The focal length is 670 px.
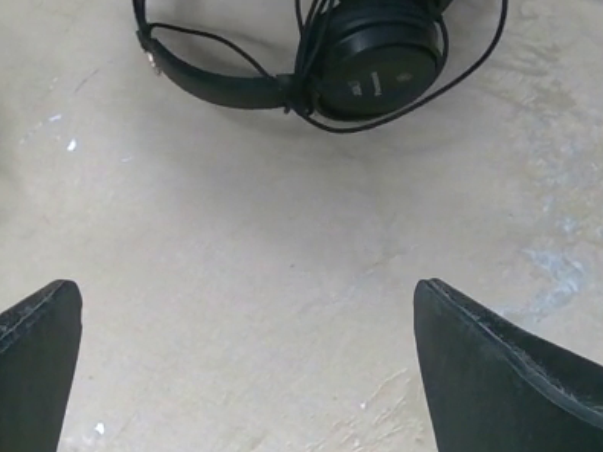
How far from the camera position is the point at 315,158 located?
0.373m

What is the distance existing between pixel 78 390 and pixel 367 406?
0.160 metres

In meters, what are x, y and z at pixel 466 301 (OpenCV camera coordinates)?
(0.031, 0.014, 0.129)

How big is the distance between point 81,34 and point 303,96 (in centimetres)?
16.3

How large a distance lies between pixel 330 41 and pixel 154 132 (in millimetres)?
126

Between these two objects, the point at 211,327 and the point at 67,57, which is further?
the point at 67,57

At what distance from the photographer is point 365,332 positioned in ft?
1.159

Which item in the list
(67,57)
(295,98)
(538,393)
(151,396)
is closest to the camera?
(538,393)

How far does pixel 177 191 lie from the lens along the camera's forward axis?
0.378 m

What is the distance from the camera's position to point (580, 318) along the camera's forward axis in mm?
342

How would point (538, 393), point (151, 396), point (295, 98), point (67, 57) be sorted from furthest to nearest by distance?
point (67, 57)
point (151, 396)
point (295, 98)
point (538, 393)

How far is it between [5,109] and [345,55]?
223 mm

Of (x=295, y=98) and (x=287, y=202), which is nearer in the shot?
(x=295, y=98)

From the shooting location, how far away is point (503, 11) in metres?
0.373

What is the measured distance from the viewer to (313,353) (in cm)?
35.4

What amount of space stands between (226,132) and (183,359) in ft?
0.429

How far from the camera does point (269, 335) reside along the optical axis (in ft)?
1.176

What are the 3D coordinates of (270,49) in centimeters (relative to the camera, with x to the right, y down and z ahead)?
(-1.9, -10.3, 38.7)

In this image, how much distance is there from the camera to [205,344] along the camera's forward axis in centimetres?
36.2

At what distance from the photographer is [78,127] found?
1.289 ft

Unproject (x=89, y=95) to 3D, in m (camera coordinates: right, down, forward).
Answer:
(-0.130, -0.080, 0.396)

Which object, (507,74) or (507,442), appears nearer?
(507,442)

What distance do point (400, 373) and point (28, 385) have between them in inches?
10.29
